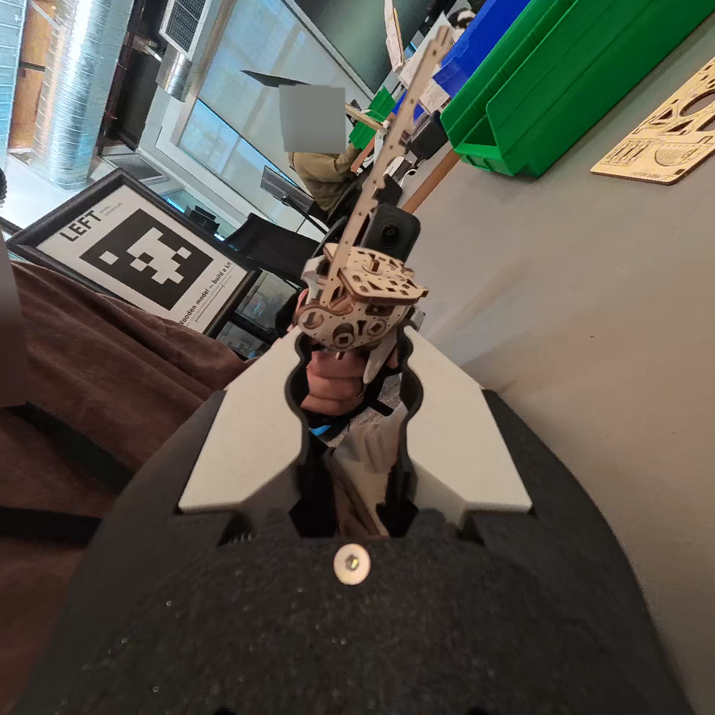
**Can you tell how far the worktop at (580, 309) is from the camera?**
Roughly 21.3 cm

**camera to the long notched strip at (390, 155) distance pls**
Roughly 9.6 cm

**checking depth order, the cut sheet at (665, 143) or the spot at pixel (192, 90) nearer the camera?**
The cut sheet at (665, 143)

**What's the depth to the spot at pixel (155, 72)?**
Roughly 368.4 cm

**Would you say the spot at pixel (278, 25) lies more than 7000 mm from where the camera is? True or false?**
False

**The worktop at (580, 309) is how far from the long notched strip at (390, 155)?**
Roughly 19.1 cm

